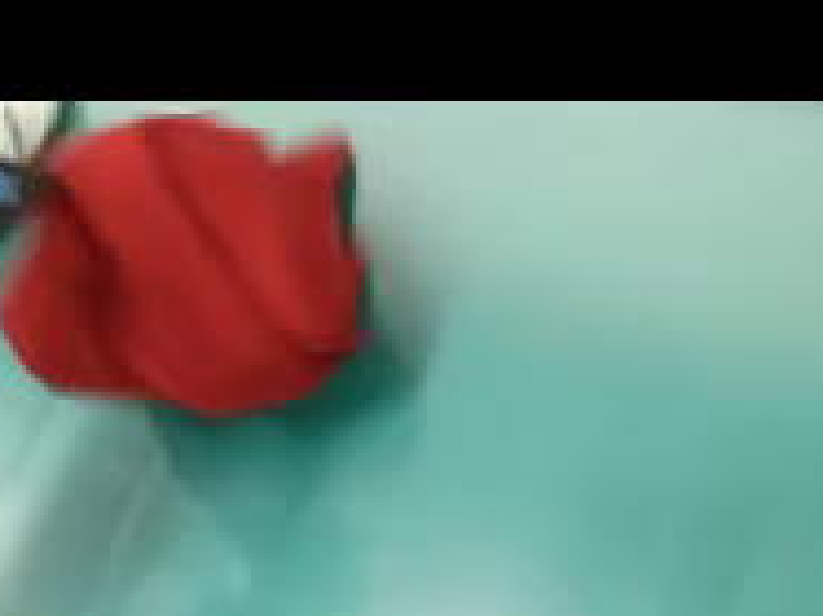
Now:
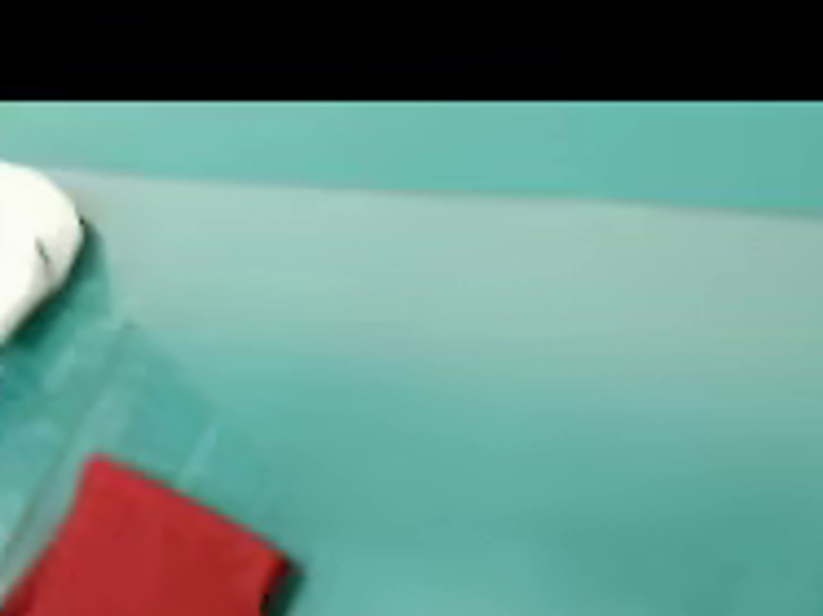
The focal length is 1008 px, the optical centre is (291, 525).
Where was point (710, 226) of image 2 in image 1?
out of view
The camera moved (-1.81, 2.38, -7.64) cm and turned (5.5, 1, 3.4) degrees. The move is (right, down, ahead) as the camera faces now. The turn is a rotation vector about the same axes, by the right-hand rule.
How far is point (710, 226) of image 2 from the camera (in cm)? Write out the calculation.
Same point in image 1: out of view, so can't triangulate
Depth by eye ≈ 59.3 cm
